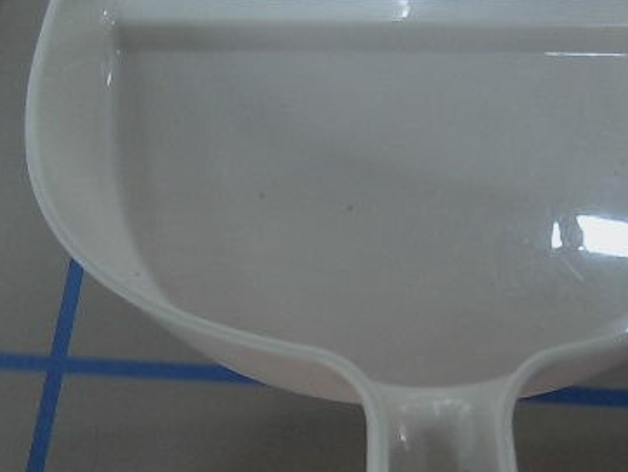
Distance of the spot at pixel (73,406) from the lens?
Answer:
48.2 cm.
Which is the far one, the spot at pixel (623,382) or the spot at pixel (601,59)?
Answer:
The spot at pixel (623,382).
From the camera, how far is the spot at pixel (82,61)?
Answer:
26.0 cm.
